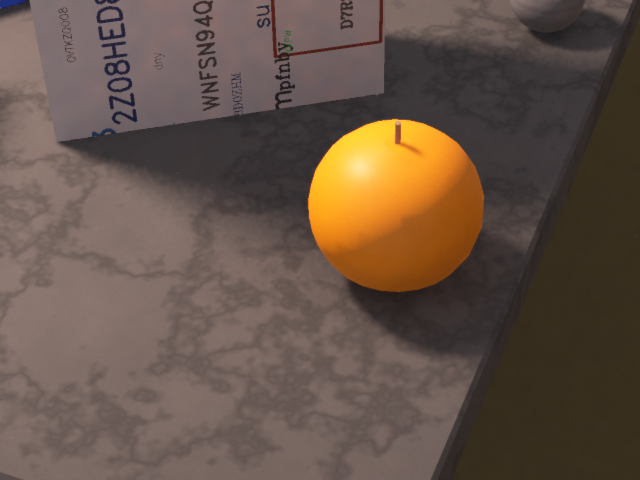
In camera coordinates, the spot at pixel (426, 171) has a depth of 549 millimeters.
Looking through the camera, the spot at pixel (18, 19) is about 753 millimeters away.
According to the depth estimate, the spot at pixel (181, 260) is 608 millimeters from the camera.
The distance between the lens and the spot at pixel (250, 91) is 677 millimeters.
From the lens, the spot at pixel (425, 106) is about 688 millimeters away.
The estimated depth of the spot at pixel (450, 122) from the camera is 678 millimeters.
